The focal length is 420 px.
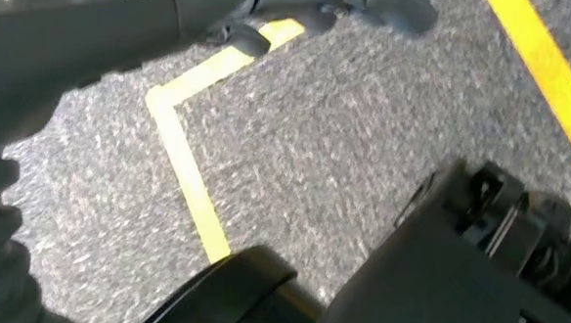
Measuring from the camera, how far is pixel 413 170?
557 mm

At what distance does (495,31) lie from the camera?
1.707 feet

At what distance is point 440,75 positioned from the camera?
0.544 metres

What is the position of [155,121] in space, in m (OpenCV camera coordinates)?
(-0.210, -0.065, 0.685)

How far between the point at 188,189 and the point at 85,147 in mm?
215

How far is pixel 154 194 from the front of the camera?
2.257 feet

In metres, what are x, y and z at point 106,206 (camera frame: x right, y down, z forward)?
(-0.302, 0.074, 0.719)

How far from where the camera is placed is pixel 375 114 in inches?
22.51

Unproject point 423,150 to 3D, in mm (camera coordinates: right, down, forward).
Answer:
(182, -15, 552)

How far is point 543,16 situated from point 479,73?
10.1 centimetres

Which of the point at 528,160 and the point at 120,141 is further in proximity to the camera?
the point at 120,141

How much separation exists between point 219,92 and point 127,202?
0.793 ft

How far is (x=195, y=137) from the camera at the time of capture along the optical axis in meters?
0.663

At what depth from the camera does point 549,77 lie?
0.503m

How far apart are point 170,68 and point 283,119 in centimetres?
21.2

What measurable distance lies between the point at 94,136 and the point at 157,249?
0.735 feet

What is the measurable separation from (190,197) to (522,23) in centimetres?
52.5

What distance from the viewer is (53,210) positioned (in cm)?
75.7

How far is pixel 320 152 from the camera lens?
23.55 inches

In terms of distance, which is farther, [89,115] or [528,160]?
[89,115]
